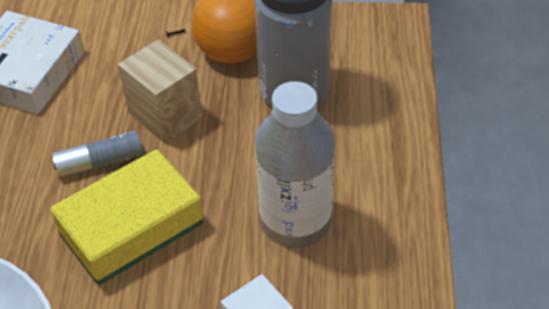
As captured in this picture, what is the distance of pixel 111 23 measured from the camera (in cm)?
89.2

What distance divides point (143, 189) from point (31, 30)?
0.22 meters

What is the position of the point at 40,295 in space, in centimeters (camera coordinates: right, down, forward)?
(-16.2, 9.8, 65.5)

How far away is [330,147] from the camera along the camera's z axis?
65.7 cm

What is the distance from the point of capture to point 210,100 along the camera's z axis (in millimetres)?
825

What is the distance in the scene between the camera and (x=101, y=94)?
32.75 inches

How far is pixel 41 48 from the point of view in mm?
831

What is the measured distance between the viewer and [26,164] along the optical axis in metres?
0.78

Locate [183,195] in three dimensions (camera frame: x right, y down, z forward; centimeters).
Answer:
(-6.9, 3.2, 71.3)

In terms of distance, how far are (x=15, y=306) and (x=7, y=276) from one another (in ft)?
0.07

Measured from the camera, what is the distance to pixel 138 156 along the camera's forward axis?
778mm

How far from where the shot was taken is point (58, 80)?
32.87 inches
